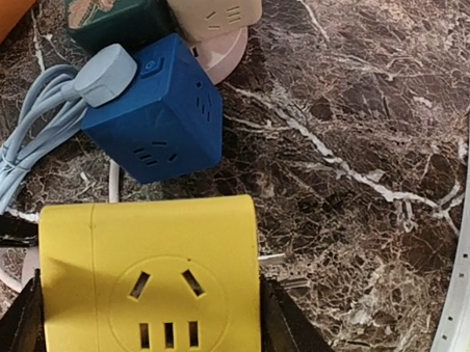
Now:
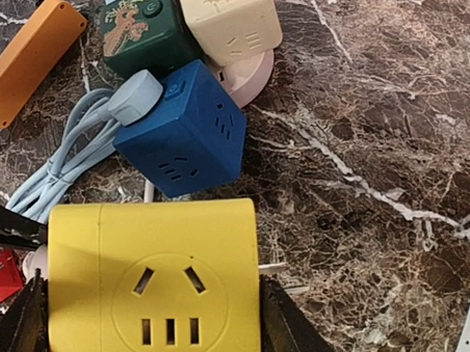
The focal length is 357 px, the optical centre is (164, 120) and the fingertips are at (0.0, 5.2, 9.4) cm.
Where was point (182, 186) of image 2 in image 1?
[157, 172]
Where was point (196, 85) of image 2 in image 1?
[176, 62]
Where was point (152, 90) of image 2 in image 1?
[126, 68]
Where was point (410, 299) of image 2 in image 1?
[393, 279]
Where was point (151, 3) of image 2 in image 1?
out of view
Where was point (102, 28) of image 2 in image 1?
out of view
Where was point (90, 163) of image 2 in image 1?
[50, 147]
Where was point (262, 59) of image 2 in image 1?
[239, 35]
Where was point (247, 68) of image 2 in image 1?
[224, 43]
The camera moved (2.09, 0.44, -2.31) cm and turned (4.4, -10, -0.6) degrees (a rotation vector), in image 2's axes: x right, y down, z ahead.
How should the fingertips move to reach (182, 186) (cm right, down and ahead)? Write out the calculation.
Match in image 1: (157, 172)
Lens distortion: small
Corrected for the turn = (157, 172) rotated by (-4.4, 10, 0.6) degrees = (219, 201)
Disparity in x = 219 - 182 = 37 px
Pixels from centre = 219 - 164 = 55 px
Depth = (focal length · move right - pixels from centre · move ahead) / disparity = (357 · 2.09 - 55 · (-2.31)) / 37 = (746.13 - (-127.05)) / 37 = 873.18 / 37 = 23.6 cm
Right of the camera = (x - centre x) · depth / focal length = (182 - 164) · 23.6 / 357 = 1.2 cm
Down from the camera = (y - centre y) · depth / focal length = (186 - 120) · 23.6 / 357 = 4.4 cm
From the fingertips = (right, down, depth) - fingertips = (1.2, 4.4, 23.6) - (0.0, 5.2, 9.4) = (1.2, -0.8, 14.2) cm
Would closing now pinch that exact spot? no
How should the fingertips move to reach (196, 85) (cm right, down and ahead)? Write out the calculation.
Match in image 1: (176, 62)
Lens distortion: small
Corrected for the turn = (176, 62) rotated by (-4.4, 10, 0.6) degrees = (239, 89)
Disparity in x = 239 - 196 = 43 px
Pixels from centre = 239 - 164 = 75 px
Depth = (focal length · move right - pixels from centre · move ahead) / disparity = (357 · 2.09 - 75 · (-2.31)) / 43 = (746.13 - (-173.25)) / 43 = 919.38 / 43 = 21.4 cm
Right of the camera = (x - centre x) · depth / focal length = (196 - 164) · 21.4 / 357 = 1.9 cm
Down from the camera = (y - centre y) · depth / focal length = (85 - 120) · 21.4 / 357 = -2.1 cm
From the fingertips = (right, down, depth) - fingertips = (1.9, -2.1, 21.4) - (0.0, 5.2, 9.4) = (1.9, -7.3, 12.0) cm
Would closing now pinch that exact spot? no
